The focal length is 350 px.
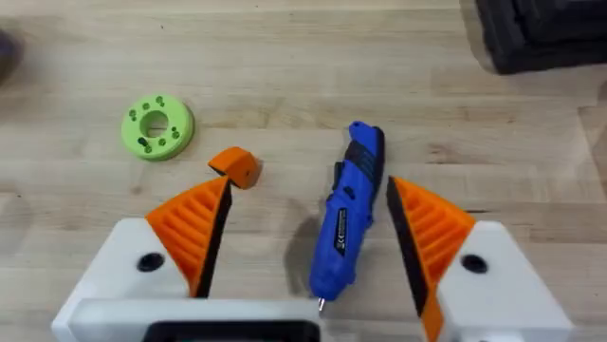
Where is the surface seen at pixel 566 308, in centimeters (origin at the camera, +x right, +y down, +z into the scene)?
(28.2, 15.5, 37.7)

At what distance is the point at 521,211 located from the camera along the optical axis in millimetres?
408

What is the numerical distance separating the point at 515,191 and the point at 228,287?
1.179 ft

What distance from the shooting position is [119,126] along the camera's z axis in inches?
18.53

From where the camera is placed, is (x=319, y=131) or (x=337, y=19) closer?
(x=319, y=131)

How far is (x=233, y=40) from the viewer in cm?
49.9

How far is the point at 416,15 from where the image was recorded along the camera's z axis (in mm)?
493

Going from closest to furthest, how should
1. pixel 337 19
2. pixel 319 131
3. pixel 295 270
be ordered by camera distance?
pixel 295 270, pixel 319 131, pixel 337 19

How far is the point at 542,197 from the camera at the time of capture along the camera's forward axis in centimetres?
41.2

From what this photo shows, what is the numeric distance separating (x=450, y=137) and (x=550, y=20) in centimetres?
15.7

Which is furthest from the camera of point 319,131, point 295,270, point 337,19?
point 337,19

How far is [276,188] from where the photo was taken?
43.4 cm

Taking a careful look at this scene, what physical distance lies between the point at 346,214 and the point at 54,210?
1.221 feet

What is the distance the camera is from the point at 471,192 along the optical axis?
0.418m

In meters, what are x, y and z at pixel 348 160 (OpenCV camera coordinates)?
(0.048, -0.007, 0.403)

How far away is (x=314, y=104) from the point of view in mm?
463

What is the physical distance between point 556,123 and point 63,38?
69.8cm

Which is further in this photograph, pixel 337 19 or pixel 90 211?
pixel 337 19

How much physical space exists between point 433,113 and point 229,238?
11.95 inches

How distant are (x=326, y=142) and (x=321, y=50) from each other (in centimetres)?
13.7

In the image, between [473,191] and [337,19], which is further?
[337,19]

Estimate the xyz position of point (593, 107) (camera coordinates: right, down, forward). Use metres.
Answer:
(0.362, -0.074, 0.439)

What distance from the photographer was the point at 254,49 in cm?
49.2
